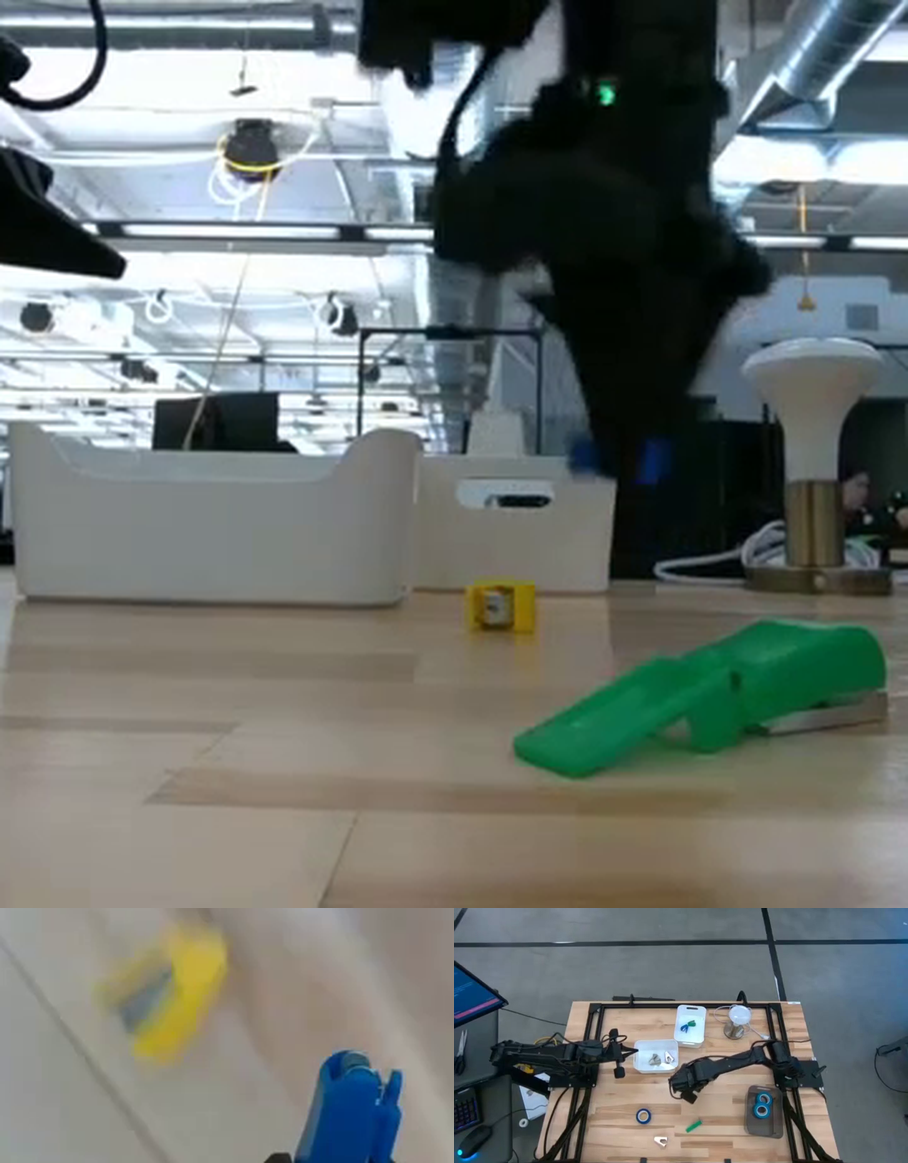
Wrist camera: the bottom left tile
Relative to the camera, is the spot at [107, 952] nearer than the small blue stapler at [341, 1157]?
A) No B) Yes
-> A
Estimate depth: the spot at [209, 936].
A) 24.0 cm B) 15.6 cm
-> B
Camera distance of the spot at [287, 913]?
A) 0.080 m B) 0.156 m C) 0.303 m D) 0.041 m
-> B
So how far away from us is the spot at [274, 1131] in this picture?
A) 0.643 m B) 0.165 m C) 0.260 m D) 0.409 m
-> B
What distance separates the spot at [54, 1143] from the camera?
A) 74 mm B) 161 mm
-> B
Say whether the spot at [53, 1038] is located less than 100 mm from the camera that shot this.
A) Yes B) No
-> B
